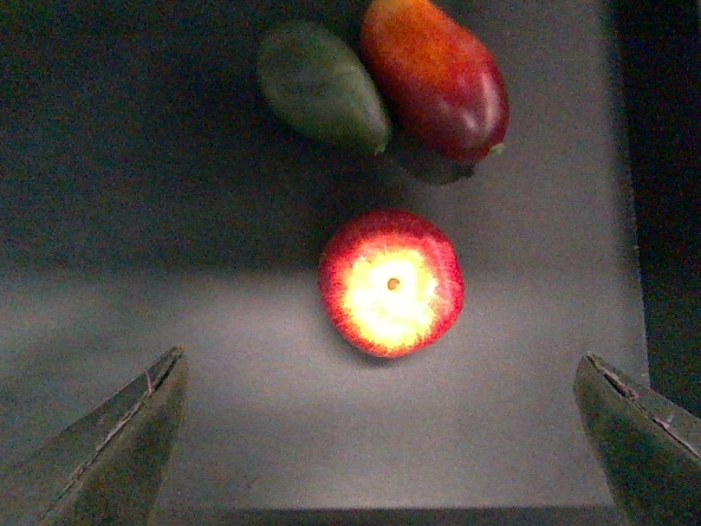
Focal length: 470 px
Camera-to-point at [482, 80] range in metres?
0.270
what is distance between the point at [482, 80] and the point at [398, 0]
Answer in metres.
0.074
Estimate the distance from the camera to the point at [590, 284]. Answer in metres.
0.306
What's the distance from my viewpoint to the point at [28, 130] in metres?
0.297
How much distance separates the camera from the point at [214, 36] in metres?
0.312
